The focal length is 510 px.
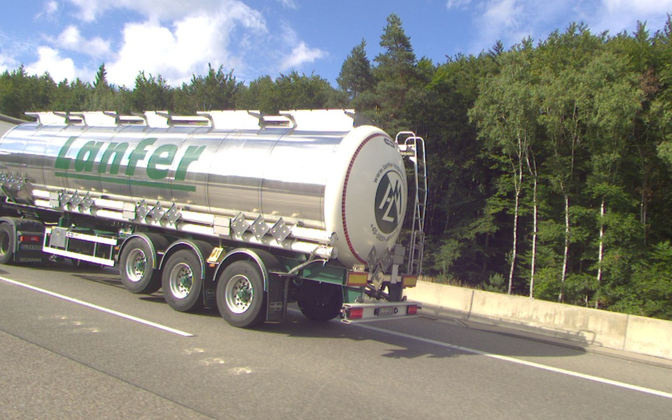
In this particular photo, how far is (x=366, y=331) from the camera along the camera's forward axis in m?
9.45

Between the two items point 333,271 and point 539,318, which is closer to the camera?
point 333,271

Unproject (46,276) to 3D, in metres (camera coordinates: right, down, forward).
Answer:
(-6.35, 1.43, 11.55)

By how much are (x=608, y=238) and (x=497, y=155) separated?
960 centimetres

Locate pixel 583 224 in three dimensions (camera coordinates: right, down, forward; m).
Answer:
(15.28, 0.88, 30.60)

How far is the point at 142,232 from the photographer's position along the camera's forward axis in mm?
11046

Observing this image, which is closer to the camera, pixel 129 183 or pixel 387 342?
pixel 387 342

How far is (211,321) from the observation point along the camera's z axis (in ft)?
27.6

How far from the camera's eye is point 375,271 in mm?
8038

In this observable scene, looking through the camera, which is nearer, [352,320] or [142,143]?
[352,320]

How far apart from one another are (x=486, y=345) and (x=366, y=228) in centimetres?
387

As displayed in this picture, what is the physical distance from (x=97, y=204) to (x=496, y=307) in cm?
918

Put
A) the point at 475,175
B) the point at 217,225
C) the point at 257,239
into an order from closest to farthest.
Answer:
the point at 257,239 < the point at 217,225 < the point at 475,175

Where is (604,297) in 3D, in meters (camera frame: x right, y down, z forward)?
(15.42, 4.82, 28.07)

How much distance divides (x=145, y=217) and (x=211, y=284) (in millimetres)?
2212

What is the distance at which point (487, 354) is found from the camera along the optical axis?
8.50m

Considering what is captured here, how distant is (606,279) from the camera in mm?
30020

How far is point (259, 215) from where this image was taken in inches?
336

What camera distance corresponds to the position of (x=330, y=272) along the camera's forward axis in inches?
310

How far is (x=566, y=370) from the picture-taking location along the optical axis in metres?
7.87

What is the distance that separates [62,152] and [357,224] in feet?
26.3

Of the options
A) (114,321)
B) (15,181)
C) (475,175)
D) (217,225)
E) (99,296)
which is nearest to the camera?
(114,321)

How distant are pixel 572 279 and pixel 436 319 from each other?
2911cm
